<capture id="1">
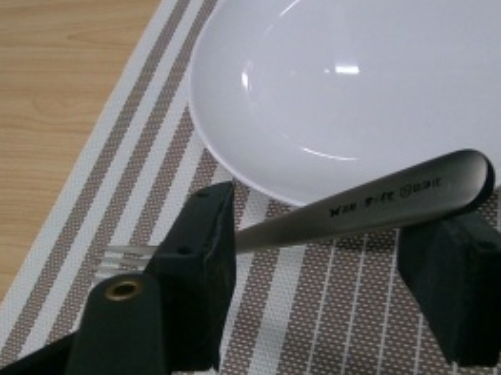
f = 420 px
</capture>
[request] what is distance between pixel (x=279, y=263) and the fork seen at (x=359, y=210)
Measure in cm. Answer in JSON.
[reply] {"value_cm": 9.4}
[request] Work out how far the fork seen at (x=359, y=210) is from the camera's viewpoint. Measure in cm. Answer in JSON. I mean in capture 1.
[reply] {"value_cm": 9.1}
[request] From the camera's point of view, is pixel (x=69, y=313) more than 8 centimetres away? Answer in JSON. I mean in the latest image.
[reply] {"value": true}
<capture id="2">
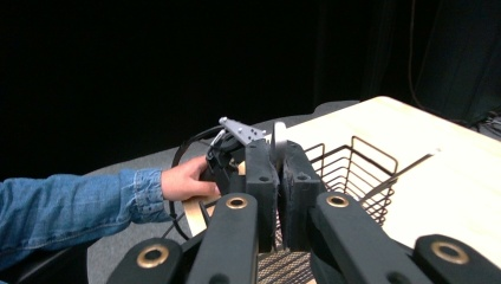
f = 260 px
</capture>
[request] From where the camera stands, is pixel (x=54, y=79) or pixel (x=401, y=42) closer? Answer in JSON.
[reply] {"value": "pixel (x=54, y=79)"}
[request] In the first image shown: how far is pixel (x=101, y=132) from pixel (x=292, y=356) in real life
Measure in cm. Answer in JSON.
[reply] {"value_cm": 17.7}
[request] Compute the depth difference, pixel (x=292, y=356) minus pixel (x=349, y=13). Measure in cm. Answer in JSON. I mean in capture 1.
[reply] {"value_cm": -7.2}
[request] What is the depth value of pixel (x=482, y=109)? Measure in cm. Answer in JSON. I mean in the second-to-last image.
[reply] {"value_cm": 17.9}
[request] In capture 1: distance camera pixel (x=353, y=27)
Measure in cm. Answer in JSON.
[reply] {"value_cm": 22.7}
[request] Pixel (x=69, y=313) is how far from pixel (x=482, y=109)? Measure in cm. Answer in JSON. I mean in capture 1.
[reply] {"value_cm": 21.5}
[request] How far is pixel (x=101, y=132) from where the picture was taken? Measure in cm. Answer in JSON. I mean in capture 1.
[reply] {"value_cm": 26.0}
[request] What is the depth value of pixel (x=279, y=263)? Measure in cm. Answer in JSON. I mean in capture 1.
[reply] {"value_cm": 18.0}
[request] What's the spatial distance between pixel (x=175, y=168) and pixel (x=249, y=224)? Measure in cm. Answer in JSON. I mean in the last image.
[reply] {"value_cm": 39.1}
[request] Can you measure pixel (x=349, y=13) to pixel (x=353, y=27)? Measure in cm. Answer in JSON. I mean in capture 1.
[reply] {"value_cm": 1.1}
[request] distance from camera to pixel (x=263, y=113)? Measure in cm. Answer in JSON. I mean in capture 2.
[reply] {"value_cm": 146.5}
